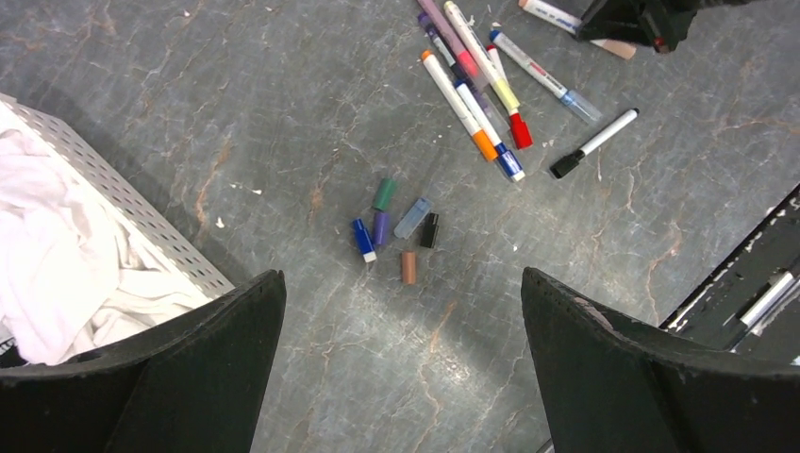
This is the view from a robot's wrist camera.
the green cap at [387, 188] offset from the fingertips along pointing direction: 19.6 cm
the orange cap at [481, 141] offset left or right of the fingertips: 7.6 cm right
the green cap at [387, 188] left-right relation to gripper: left
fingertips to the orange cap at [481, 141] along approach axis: 23.2 cm
